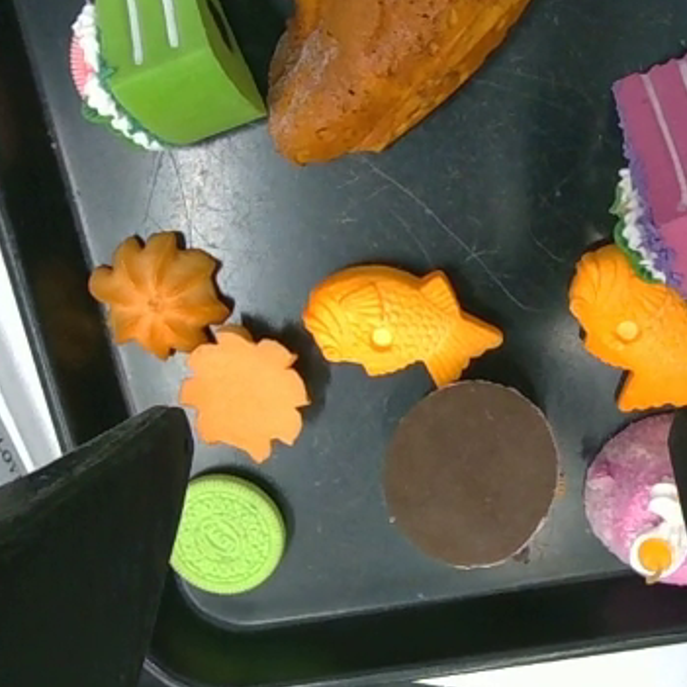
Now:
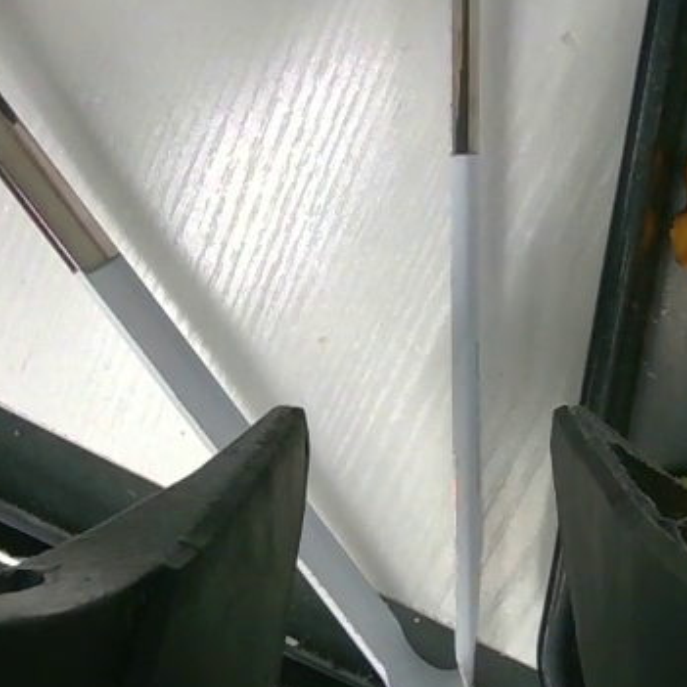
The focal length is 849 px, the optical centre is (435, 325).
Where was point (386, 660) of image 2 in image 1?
hidden
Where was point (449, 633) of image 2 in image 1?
hidden
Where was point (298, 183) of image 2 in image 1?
out of view
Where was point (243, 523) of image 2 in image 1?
on the gripper
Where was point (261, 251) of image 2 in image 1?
out of view
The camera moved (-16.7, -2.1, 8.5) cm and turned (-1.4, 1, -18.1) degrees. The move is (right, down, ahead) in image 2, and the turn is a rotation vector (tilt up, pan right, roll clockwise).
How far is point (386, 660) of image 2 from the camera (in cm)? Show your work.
Same point in image 1: hidden, so can't triangulate
Depth by eye ≈ 22.6 cm
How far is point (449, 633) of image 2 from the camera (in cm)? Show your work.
Same point in image 1: hidden, so can't triangulate
Depth by eye ≈ 23.6 cm
